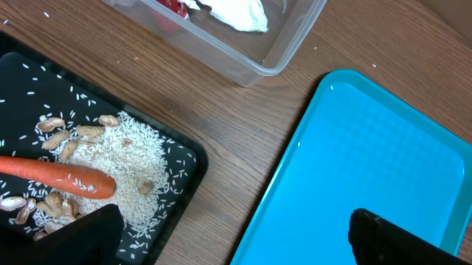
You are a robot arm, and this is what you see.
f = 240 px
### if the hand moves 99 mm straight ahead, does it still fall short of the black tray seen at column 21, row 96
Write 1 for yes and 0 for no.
1

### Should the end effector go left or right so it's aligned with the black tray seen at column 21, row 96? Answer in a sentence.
Relative to my fingers, the black tray seen at column 21, row 96 is on my left.

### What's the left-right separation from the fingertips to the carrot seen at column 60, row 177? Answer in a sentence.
The left/right displacement of the carrot seen at column 60, row 177 relative to the tool tip is 186 mm left.

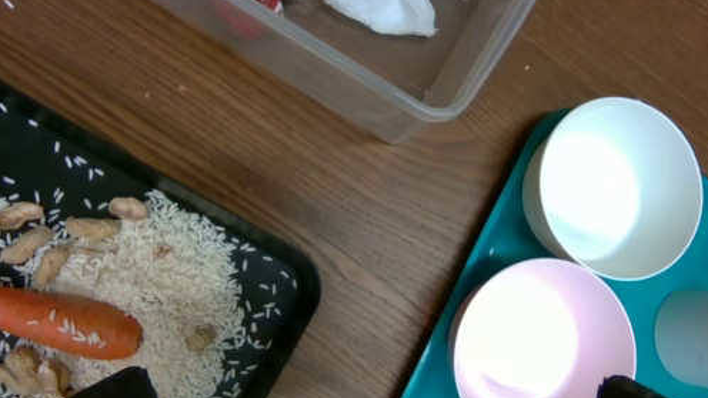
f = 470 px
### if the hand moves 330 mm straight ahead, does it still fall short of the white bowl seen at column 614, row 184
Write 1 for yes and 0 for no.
0

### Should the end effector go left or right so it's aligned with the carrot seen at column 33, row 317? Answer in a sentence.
Relative to my fingers, the carrot seen at column 33, row 317 is on my left.

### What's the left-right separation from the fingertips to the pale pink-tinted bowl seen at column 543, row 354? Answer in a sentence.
The left/right displacement of the pale pink-tinted bowl seen at column 543, row 354 relative to the tool tip is 116 mm right.

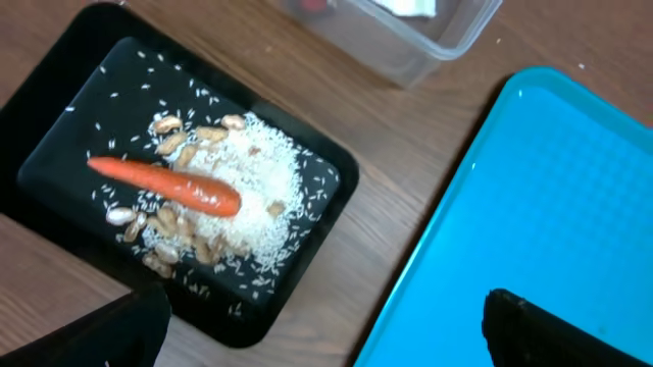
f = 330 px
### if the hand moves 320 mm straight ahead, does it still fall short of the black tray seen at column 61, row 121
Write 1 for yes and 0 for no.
0

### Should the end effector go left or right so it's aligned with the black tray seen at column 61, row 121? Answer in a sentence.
Relative to my fingers, the black tray seen at column 61, row 121 is on my left.

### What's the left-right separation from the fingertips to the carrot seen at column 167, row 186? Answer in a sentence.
The left/right displacement of the carrot seen at column 167, row 186 relative to the tool tip is 137 mm left.

